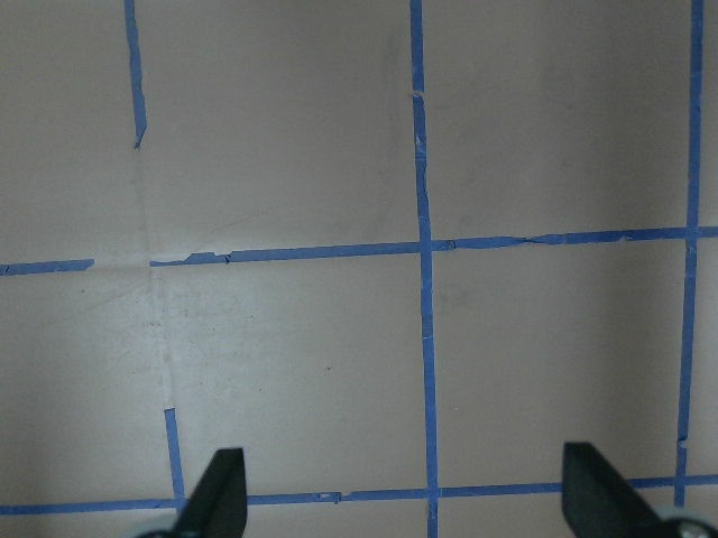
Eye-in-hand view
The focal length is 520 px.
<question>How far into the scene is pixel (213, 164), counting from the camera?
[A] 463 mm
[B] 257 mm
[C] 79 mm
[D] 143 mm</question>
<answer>A</answer>
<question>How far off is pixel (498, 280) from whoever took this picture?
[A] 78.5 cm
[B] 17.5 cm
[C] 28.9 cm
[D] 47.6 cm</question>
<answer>D</answer>
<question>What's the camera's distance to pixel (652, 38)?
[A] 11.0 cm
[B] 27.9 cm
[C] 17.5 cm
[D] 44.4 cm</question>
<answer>D</answer>
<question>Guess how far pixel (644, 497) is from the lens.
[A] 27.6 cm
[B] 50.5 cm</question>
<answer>B</answer>
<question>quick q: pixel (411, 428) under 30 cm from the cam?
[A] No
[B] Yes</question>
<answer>A</answer>
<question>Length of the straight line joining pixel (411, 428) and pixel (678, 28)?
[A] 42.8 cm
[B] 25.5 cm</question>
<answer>A</answer>
